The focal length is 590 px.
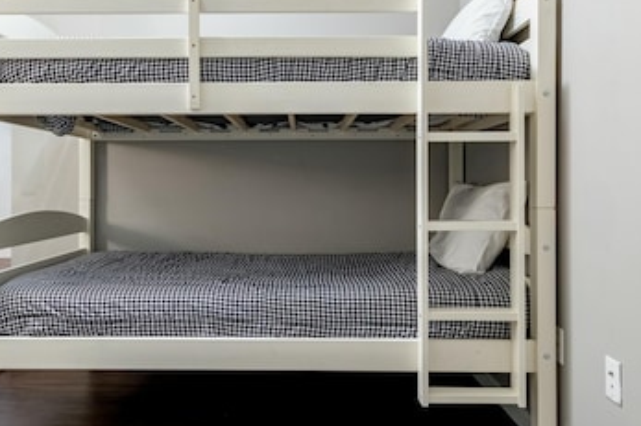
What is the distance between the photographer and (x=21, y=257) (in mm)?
2909

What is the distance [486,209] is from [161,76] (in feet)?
3.69

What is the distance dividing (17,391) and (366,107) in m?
1.85

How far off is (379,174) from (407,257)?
0.48 metres

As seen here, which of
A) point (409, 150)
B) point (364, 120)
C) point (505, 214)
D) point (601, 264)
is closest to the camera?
point (601, 264)

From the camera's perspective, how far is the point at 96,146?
9.31ft

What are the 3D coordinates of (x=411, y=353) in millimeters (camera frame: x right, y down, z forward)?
(253, 393, 1718)

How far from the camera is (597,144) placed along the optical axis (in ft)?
5.15

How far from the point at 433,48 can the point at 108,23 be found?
1.77m

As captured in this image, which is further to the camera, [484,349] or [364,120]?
[364,120]

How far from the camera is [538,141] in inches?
68.4

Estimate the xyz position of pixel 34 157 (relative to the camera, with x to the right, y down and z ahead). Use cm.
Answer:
(-142, -28, 287)

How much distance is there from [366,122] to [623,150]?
3.45ft

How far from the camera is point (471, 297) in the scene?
1775mm

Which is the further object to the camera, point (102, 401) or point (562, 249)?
point (102, 401)

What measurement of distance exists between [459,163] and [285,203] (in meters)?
0.84

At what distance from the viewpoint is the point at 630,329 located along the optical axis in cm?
144

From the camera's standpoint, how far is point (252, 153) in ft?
9.35

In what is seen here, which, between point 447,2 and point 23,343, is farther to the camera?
point 447,2

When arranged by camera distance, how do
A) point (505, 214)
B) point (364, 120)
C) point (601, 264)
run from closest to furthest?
point (601, 264) → point (505, 214) → point (364, 120)

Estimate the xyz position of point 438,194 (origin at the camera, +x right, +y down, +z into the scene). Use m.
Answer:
(0.57, -0.09, 2.88)

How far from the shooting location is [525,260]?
179 cm

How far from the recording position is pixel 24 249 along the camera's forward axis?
2923 millimetres
